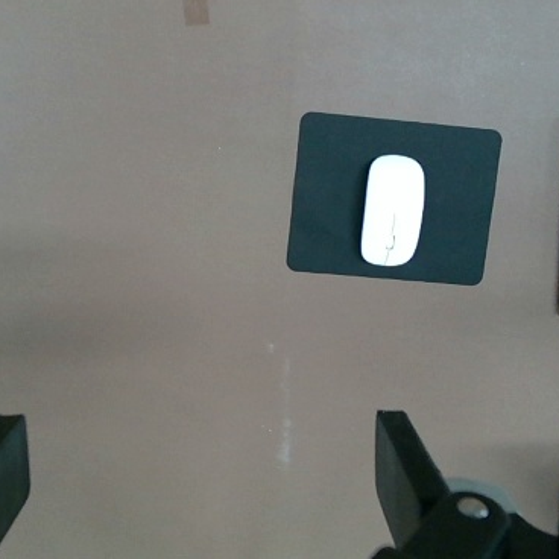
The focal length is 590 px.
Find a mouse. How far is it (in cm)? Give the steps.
Position in the image: (397, 178)
Endpoints: (387, 266), (399, 156)
Size in pixels = √((399 − 387)² + (266 − 156)²) = 111 px
Real size ≈ 11.4 cm
Depth = focal length × real size / size in pixels = 590 × 11.4 / 111 = 60.6 cm
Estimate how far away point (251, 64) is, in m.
0.580
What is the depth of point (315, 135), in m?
0.593
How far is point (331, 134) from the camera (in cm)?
59.3
